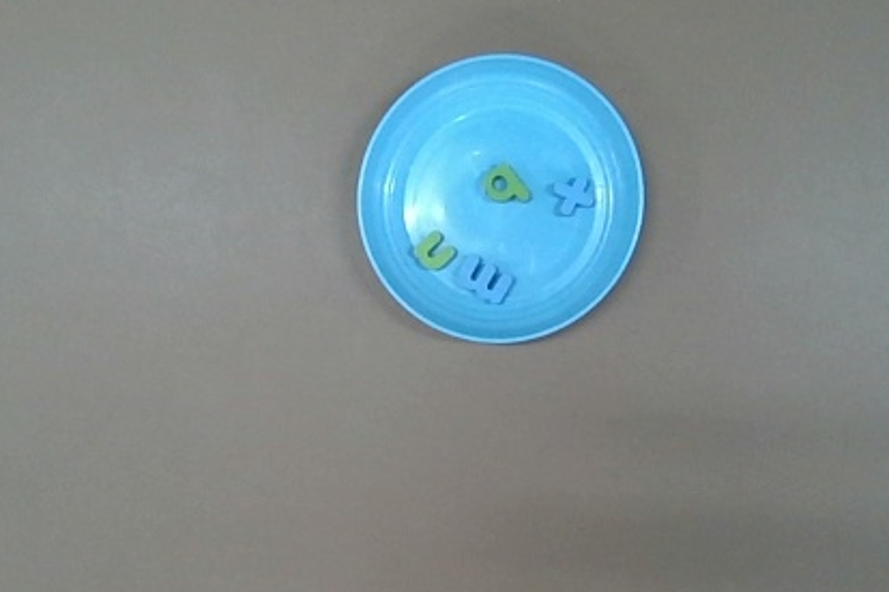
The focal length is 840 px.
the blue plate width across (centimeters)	20.1
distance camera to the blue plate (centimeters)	59.7
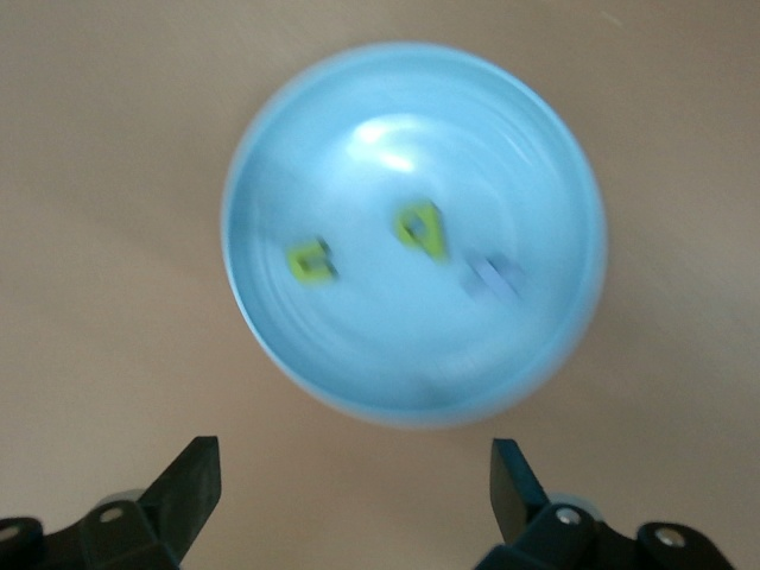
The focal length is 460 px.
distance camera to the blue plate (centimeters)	25.0
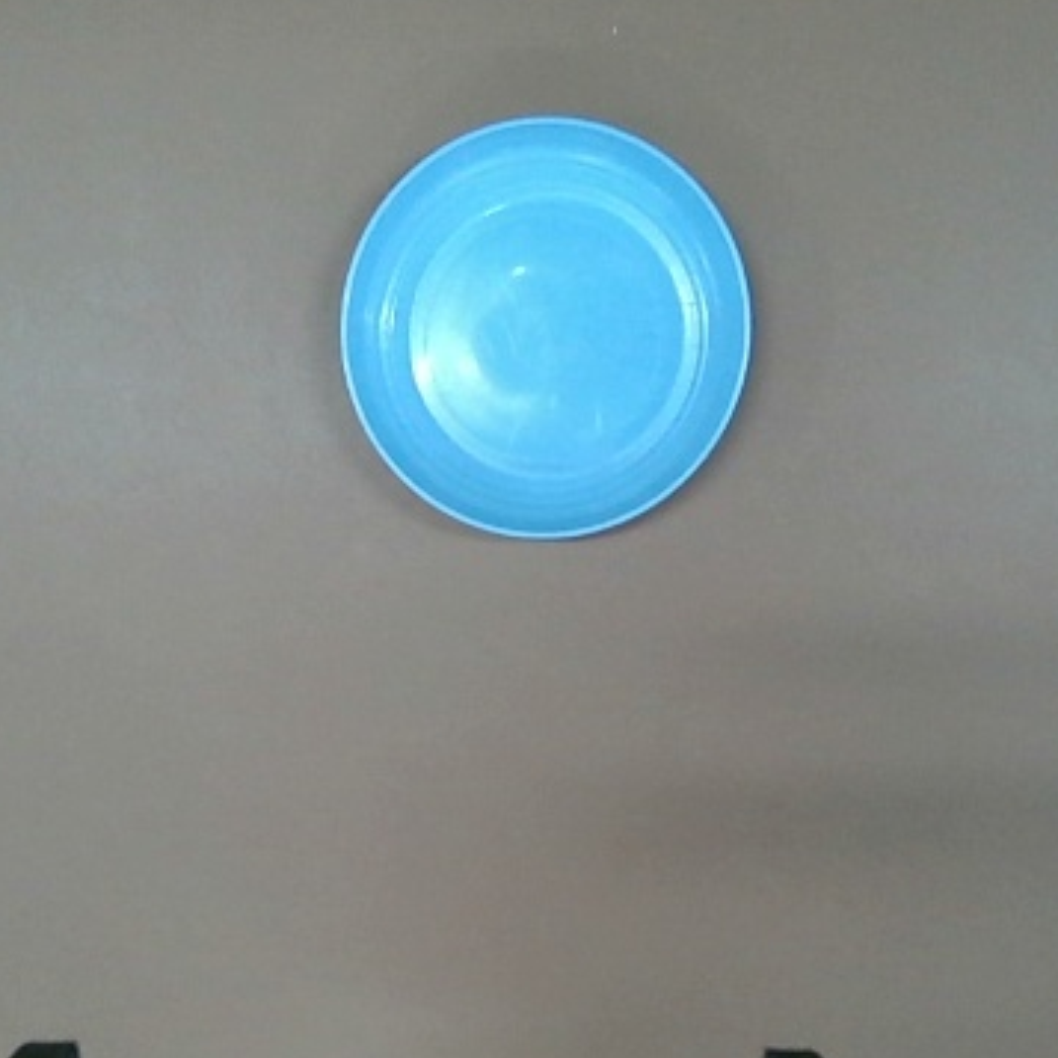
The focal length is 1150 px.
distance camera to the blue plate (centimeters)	57.5
